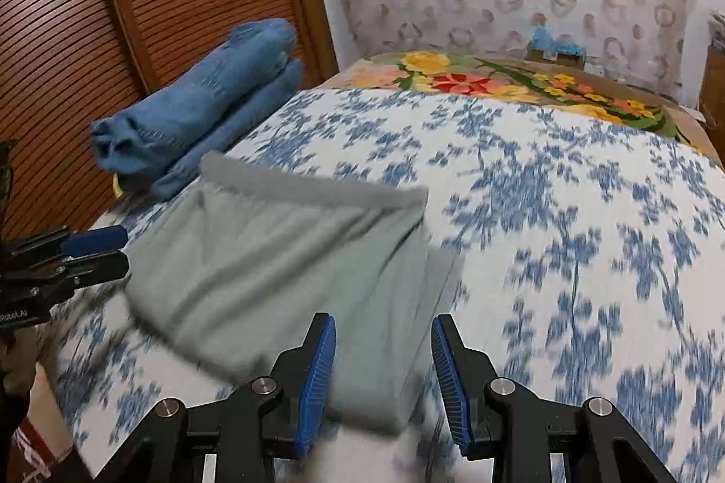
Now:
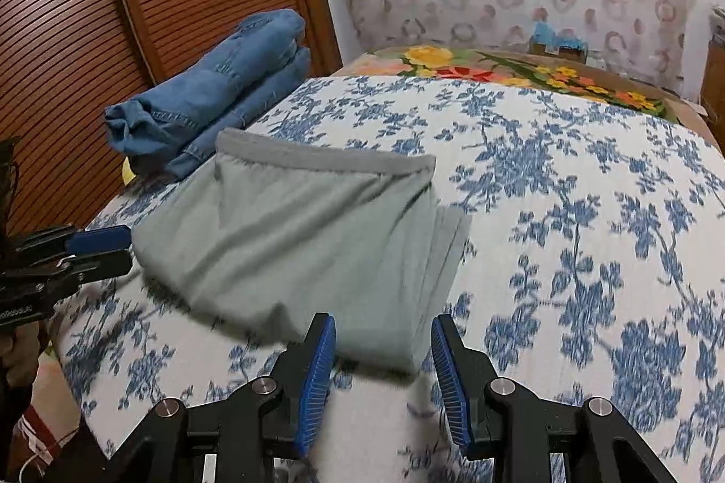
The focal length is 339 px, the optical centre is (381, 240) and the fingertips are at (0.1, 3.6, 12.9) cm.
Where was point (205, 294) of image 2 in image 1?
[189, 336]
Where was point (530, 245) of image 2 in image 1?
[527, 288]
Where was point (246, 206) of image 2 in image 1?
[230, 240]
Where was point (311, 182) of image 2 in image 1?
[297, 215]
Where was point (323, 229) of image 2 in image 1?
[312, 266]
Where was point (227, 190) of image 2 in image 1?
[210, 221]
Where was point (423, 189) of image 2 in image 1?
[414, 225]
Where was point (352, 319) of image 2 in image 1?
[340, 369]
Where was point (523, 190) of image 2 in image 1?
[520, 224]
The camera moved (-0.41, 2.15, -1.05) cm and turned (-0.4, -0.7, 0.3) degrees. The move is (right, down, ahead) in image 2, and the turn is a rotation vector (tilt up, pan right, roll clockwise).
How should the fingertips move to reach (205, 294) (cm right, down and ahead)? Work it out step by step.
Match in image 1: (189, 336)
Lens distortion: too large to triangulate
Depth ~ 17.4 cm
Right of the camera ~ -10.1 cm
Down from the camera ~ 3.1 cm
From the fingertips = (right, down, depth) - fingertips = (-10.1, 3.1, 17.4) - (0.1, 3.6, 12.9) = (-10.2, -0.5, 4.5) cm
Between the fingers? no
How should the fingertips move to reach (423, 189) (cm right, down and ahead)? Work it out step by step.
Match in image 1: (414, 225)
Lens distortion: small
Corrected for the turn = (414, 225) rotated by (0.4, 0.7, -0.3) degrees = (418, 222)
Parallax in y = 222 - 189 = 33 px
Pixels from centre = 222 - 240 = -18 px
Depth = (focal length * move down - pixels from centre * move ahead) / parallax = (339 * 2.15 - (-18) * (-1.05)) / 33 = (728.85 - 18.9) / 33 = 709.95 / 33 = 21.5 cm
Right of the camera = (x - centre x) * depth / focal length = (423 - 381) * 21.5 / 339 = 2.7 cm
Down from the camera = (y - centre y) * depth / focal length = (189 - 240) * 21.5 / 339 = -3.2 cm
From the fingertips = (right, down, depth) - fingertips = (2.7, -3.2, 21.5) - (0.1, 3.6, 12.9) = (2.6, -6.8, 8.6) cm
Between the fingers? no
